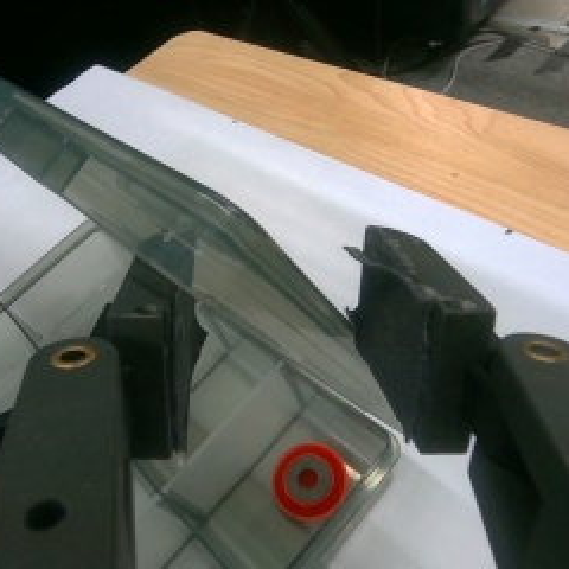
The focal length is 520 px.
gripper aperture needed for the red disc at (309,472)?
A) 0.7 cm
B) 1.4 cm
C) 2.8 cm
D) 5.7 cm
C
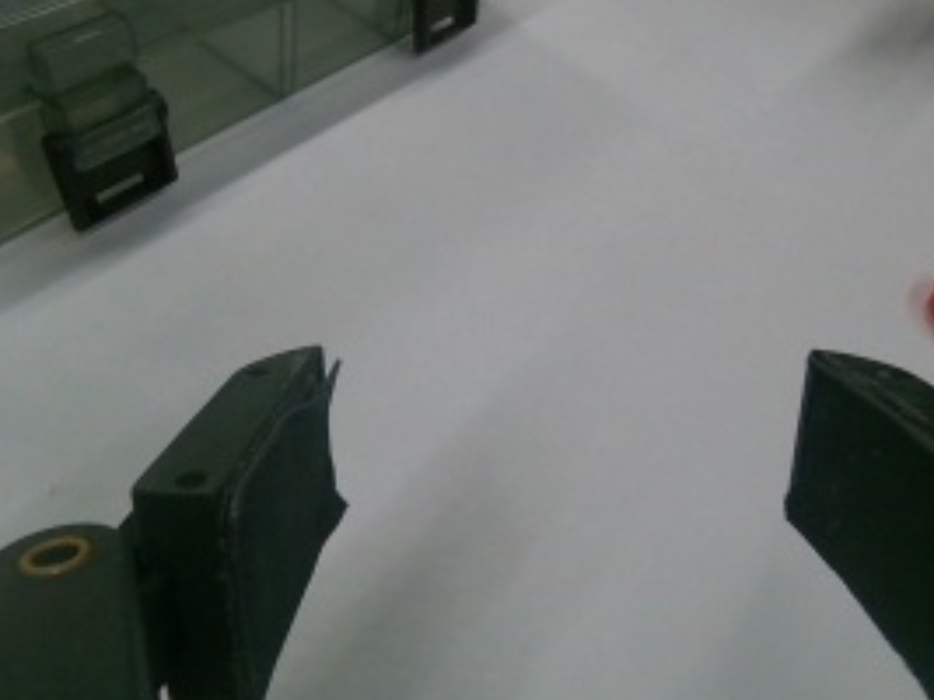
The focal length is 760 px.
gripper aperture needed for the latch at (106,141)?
2.6 cm
